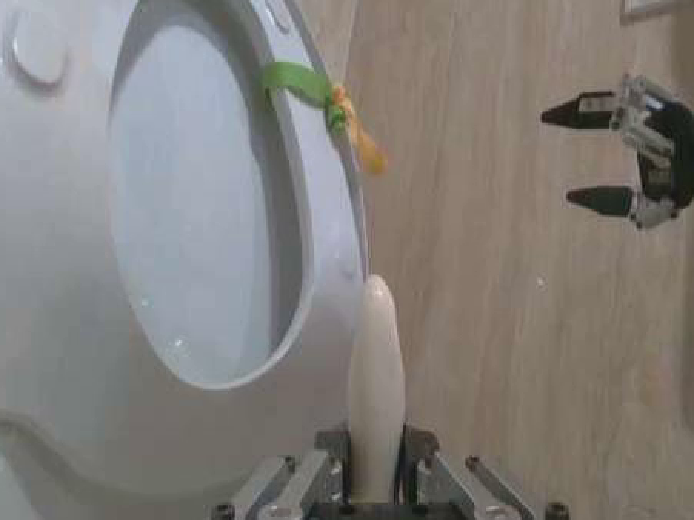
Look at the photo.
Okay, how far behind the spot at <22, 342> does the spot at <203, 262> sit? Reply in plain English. Relative to the spot at <22, 342>, the spot at <203, 262> is further back by 183 mm.
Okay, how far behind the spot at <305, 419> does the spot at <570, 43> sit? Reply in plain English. Relative to the spot at <305, 419>, the spot at <570, 43> is further back by 345 mm.
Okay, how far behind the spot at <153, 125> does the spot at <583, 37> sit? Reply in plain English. Relative to the spot at <153, 125>, the spot at <583, 37> is further back by 354 mm.
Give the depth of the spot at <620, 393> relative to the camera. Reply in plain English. In this image, the depth of the spot at <620, 393> is roughly 647 mm.
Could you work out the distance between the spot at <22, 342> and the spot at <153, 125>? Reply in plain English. Taking depth into account, the spot at <22, 342> and the spot at <153, 125> are 204 mm apart.
